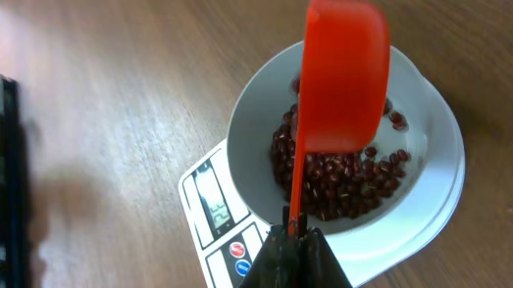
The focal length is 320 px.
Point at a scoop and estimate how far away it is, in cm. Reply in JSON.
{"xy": [344, 77], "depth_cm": 10.6}
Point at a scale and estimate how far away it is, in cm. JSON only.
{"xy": [229, 230], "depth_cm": 25.0}
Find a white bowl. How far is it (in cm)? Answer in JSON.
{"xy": [266, 99], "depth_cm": 21.4}
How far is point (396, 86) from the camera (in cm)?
19.3
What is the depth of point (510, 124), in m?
0.22
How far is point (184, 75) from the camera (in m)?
0.36
